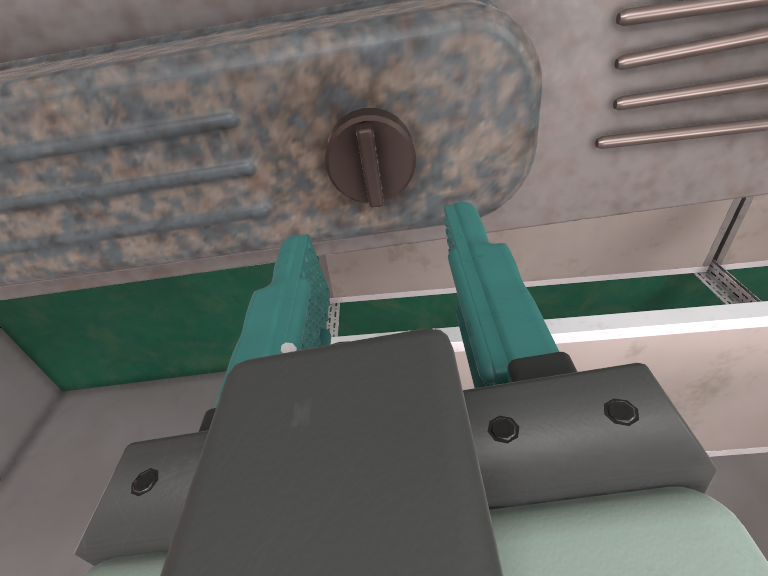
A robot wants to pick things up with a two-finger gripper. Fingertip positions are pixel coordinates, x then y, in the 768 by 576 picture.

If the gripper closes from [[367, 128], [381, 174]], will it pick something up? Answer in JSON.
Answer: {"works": false, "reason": "too_narrow"}

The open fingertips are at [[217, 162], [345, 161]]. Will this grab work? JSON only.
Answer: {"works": false, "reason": "finger_hits_object"}

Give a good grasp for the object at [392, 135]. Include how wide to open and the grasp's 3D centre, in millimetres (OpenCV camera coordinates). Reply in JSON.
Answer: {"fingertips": [[306, 153], [434, 150]], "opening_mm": 70, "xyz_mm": [-7, -74, 231]}

